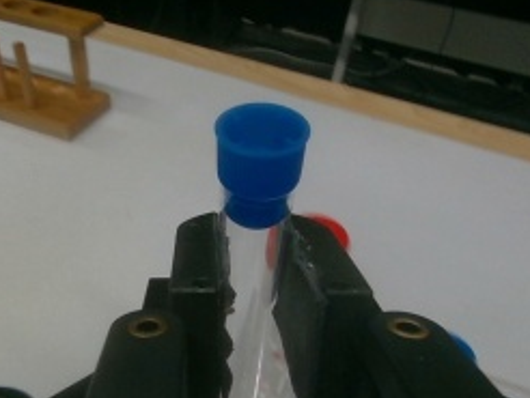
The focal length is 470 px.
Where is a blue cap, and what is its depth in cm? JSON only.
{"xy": [263, 130], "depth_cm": 7.3}
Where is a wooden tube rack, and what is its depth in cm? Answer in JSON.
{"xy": [54, 106], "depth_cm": 41.2}
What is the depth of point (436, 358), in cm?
6.4
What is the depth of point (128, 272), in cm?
29.9
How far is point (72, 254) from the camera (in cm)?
30.6
